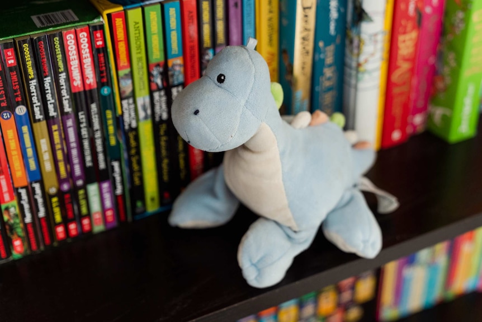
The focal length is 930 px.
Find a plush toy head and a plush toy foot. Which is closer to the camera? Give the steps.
Plush toy head: at (225, 101), depth ≈ 72.9 cm
Plush toy foot: at (270, 251), depth ≈ 83.3 cm
Compare the depths: 72.9 < 83.3
Answer: plush toy head
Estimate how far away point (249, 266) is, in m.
0.833
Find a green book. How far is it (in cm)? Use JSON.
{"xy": [143, 107], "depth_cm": 85.1}
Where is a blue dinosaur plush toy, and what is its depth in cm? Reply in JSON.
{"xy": [269, 170], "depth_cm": 79.2}
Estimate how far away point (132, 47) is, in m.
0.812
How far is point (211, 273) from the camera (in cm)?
86.1
